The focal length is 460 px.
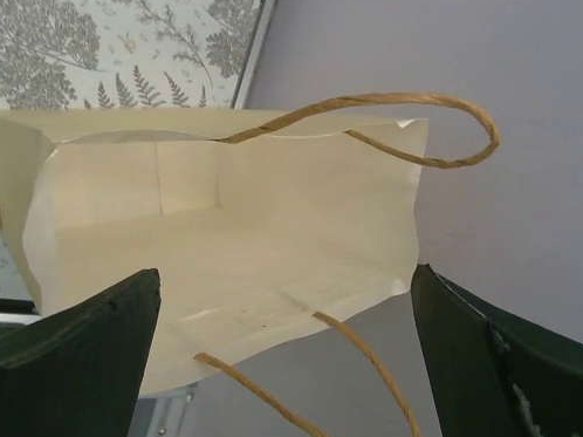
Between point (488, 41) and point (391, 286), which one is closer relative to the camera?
point (391, 286)

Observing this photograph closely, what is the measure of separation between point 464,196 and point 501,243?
0.150 feet

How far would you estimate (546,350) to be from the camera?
80 mm

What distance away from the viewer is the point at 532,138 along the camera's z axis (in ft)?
1.013

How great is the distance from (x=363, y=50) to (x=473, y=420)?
1.294 ft

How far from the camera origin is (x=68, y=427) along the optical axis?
0.088m

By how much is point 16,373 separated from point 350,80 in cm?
41.3

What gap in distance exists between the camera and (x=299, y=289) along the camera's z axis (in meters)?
0.289

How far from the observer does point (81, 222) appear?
425 millimetres

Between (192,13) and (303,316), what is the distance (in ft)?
1.118

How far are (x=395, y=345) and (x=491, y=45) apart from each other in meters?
0.238

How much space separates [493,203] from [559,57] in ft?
0.345

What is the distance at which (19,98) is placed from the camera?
37.7cm

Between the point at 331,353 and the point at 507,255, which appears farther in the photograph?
the point at 331,353

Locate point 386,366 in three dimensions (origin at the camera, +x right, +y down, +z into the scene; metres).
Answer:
(0.074, 0.114, 0.355)

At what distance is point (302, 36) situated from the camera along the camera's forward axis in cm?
50.0

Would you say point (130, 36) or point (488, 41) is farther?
point (130, 36)

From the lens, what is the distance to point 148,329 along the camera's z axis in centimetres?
13.6

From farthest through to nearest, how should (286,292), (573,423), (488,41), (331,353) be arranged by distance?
(331,353)
(488,41)
(286,292)
(573,423)

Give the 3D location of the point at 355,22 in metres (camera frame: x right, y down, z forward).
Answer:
(0.063, -0.192, 0.450)

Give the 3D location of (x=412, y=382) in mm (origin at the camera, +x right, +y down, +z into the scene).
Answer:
(89, 120, 336)

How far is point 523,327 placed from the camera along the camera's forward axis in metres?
0.094

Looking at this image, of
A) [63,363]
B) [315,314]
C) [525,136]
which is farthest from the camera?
[525,136]
